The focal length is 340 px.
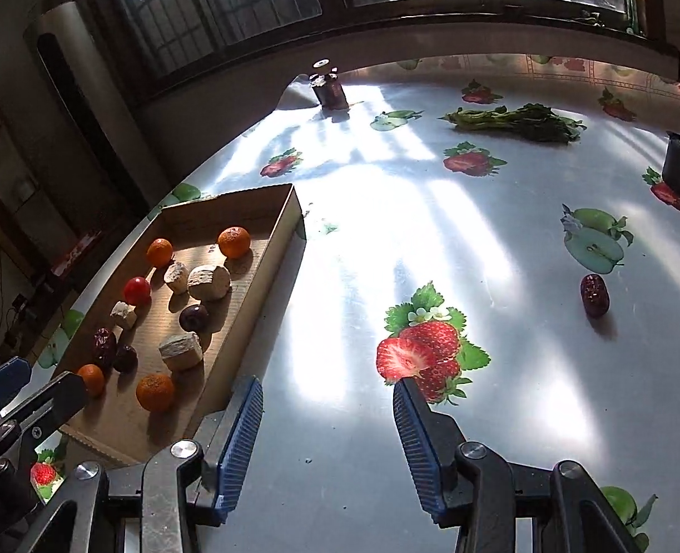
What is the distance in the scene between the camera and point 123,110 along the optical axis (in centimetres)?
149.4

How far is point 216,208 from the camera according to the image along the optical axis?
0.38 m

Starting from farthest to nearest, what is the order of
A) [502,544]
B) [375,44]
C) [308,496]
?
1. [375,44]
2. [308,496]
3. [502,544]

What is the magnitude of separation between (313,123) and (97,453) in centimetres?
58.7

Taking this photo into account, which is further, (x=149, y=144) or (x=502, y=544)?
(x=149, y=144)

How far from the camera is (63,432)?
0.18 m

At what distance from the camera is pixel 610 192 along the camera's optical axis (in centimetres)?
27.3

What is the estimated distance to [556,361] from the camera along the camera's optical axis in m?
0.18

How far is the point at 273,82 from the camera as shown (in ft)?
4.41

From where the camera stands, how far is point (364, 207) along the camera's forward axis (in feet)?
1.14

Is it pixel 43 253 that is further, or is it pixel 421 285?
pixel 43 253

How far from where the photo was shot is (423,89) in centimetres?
57.9

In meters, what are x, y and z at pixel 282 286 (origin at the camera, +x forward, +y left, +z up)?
(0.294, 0.050, -0.009)

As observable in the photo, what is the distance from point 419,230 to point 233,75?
1525mm

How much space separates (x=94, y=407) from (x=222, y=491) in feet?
0.94

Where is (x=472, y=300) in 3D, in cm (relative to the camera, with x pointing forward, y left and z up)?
(23.3, -9.6, -1.7)

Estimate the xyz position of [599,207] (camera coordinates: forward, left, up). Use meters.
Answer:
(0.262, -0.257, 0.072)

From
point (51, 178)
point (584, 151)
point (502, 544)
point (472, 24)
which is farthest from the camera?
point (51, 178)

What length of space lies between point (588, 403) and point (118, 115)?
2153 mm

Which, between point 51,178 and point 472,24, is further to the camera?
point 51,178

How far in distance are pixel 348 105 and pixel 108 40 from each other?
1.86 meters

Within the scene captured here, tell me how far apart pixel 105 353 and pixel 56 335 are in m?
0.14

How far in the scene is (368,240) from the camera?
30.8 cm
